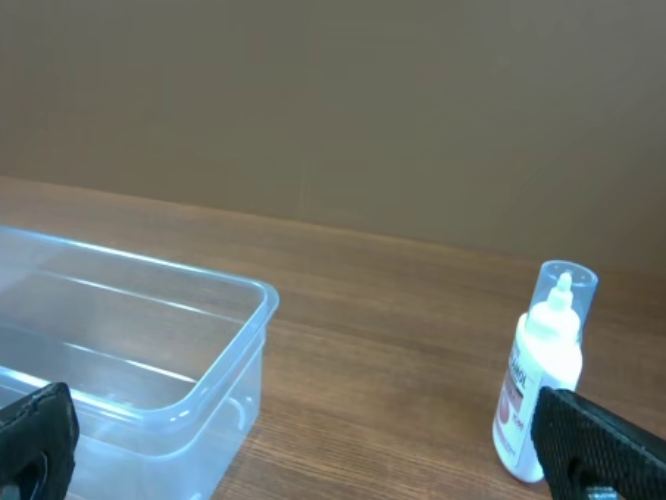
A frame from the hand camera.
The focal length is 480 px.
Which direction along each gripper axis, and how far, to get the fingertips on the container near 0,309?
Left by 27.4 centimeters, then down by 15.7 centimeters, then forward by 26.8 centimeters.
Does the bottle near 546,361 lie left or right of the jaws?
Right.
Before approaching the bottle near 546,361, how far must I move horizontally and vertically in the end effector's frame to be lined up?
Right by 12.7 centimeters, then down by 10.4 centimeters.
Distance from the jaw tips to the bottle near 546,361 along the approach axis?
~14.2 centimeters.
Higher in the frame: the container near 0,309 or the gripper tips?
The container near 0,309.
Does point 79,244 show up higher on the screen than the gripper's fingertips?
Yes.
